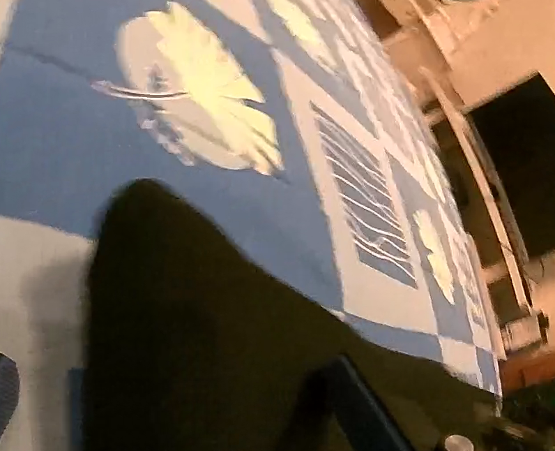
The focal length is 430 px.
(1) I'm trying to figure out how much farther back the dark screen @ (535, 166) is than the point at (164, 271). Any idea?
A. 63 inches B. 124 inches
Solution: A
(2) Need depth of the point at (372, 163) from the camera.
A. 10 inches B. 19 inches
Solution: B
(3) Does the camera see the point at (424, 8) at a greater distance than the point at (14, 393)?
A. No B. Yes
Solution: B
